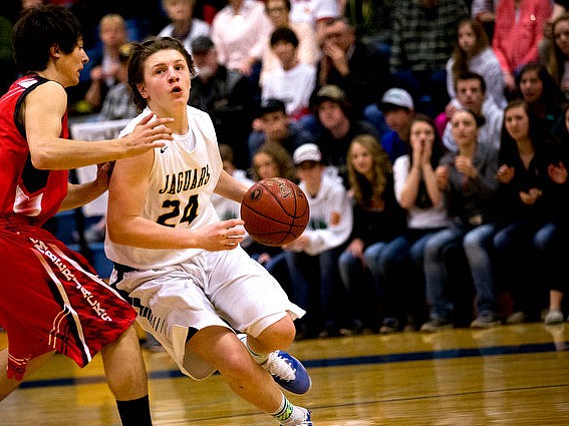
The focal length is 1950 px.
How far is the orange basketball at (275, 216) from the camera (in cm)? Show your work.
Endpoints: (240, 212), (309, 212)
Physical span ≈ 29.8 cm
Span in the image = 309 - 240 = 69 px
Depth = focal length · physical span / span in the image = 1950 · 29.8 / 69 = 842.2 cm
